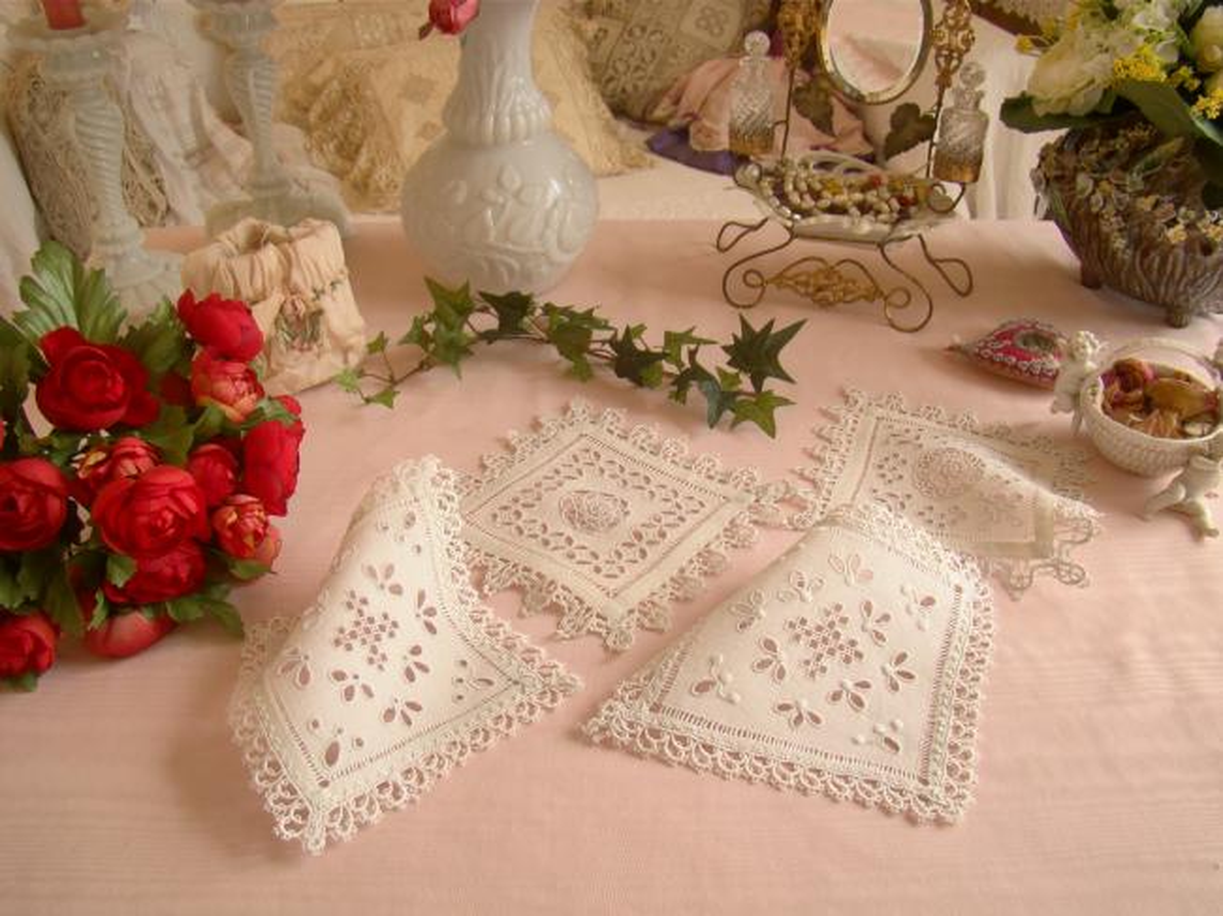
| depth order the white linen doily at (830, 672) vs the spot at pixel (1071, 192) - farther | the spot at pixel (1071, 192) |
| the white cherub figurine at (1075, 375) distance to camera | 0.753 m |
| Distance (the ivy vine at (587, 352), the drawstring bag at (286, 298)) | 0.175 m |
